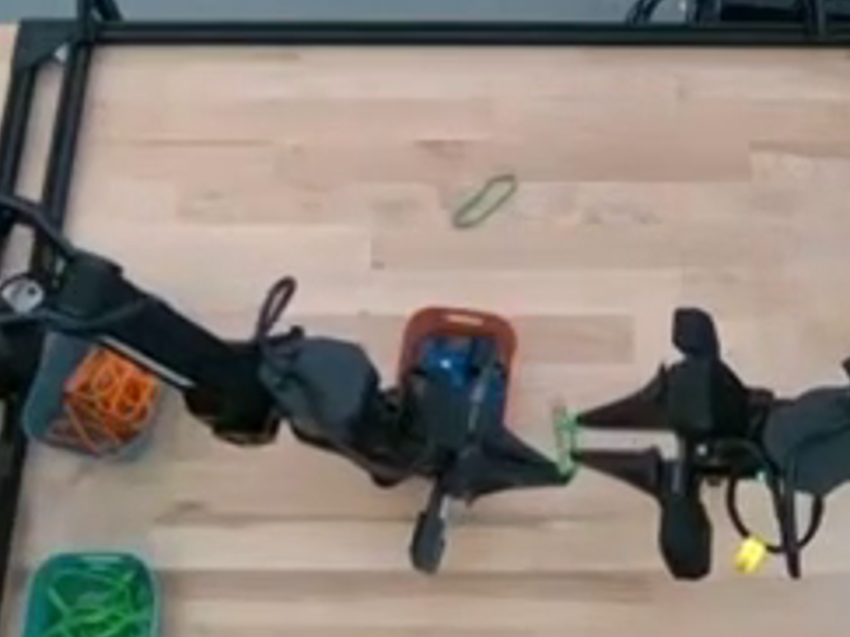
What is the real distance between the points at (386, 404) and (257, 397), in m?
0.097
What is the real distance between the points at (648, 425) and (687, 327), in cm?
7.9
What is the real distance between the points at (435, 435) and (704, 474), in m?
0.188
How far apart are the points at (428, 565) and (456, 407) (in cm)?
11.2
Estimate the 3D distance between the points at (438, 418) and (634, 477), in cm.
15.0
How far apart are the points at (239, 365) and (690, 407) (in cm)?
32.9
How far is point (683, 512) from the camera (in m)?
0.731
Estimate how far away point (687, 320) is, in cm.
81.6
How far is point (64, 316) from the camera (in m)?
0.696
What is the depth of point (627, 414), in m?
0.811
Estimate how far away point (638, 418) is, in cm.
81.5
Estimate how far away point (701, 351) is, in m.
0.802
